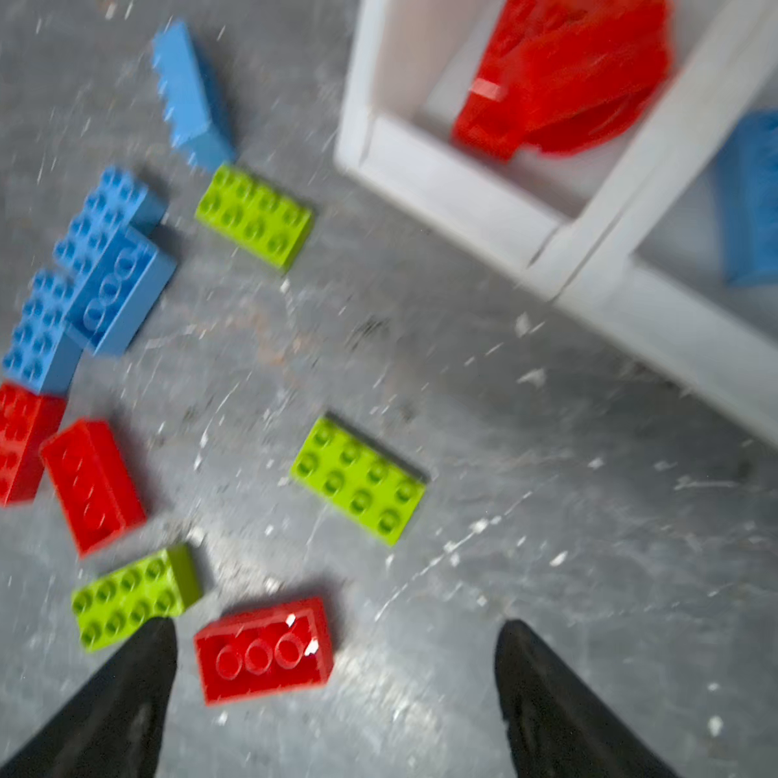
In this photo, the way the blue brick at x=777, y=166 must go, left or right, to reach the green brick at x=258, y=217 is left.
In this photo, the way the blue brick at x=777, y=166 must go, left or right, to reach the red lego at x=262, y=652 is left.
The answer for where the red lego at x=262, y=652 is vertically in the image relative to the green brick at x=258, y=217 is down.
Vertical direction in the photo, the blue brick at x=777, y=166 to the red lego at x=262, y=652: down.
